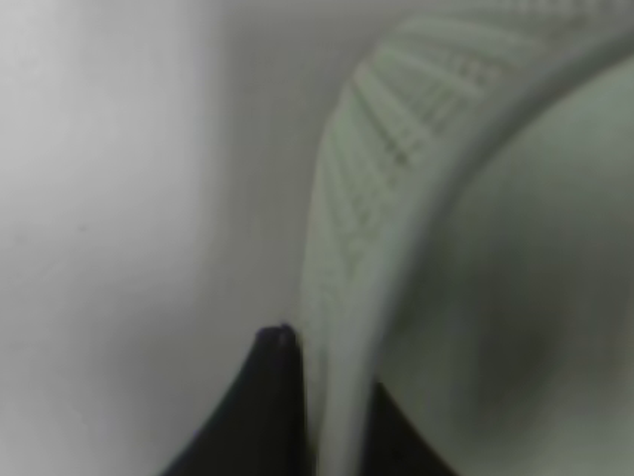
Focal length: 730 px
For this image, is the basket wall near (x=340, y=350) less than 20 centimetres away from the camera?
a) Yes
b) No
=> a) Yes
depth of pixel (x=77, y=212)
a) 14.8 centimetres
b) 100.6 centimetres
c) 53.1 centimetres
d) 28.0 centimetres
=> a) 14.8 centimetres
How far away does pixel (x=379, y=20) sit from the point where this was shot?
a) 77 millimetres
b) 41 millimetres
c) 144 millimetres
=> c) 144 millimetres
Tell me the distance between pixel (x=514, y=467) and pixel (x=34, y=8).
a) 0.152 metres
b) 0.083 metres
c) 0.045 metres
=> a) 0.152 metres
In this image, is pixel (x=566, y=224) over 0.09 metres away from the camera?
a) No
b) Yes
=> b) Yes
